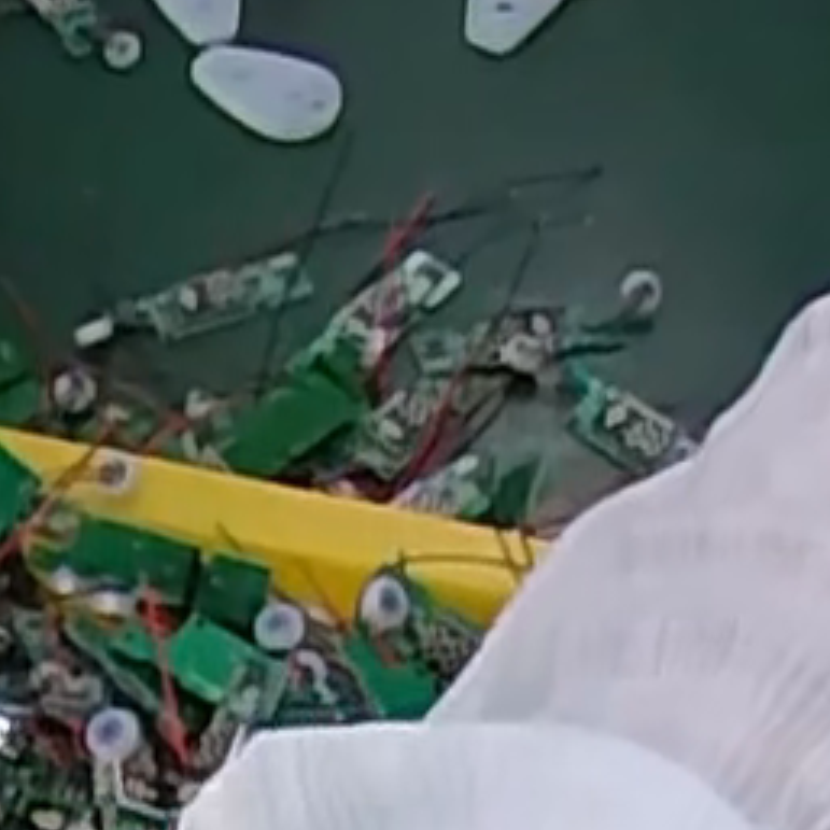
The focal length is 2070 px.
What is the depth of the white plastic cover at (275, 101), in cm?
47.2
